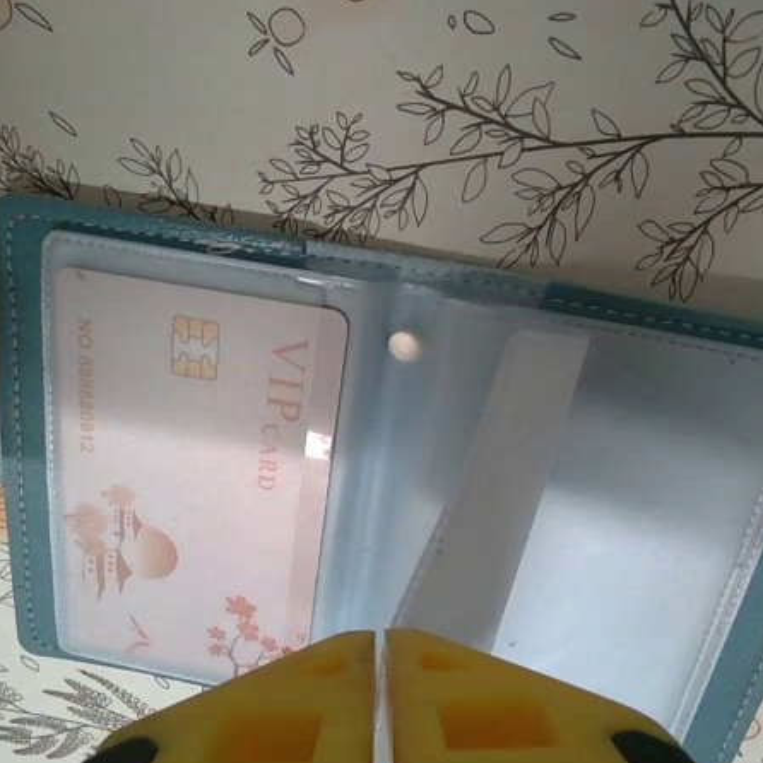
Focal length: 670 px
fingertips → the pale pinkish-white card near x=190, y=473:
0.057 m
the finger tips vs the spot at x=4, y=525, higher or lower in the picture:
lower
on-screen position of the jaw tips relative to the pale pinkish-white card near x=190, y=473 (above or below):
below
